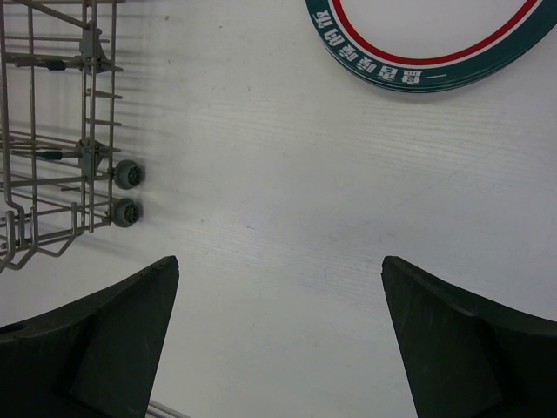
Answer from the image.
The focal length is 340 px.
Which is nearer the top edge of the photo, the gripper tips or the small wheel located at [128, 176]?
The small wheel located at [128, 176]
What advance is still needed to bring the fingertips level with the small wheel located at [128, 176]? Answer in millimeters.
214
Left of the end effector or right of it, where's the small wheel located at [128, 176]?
left
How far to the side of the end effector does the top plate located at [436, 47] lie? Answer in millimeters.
right by 132
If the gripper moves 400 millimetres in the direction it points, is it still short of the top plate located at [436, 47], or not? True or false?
False
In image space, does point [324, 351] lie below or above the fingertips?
Below
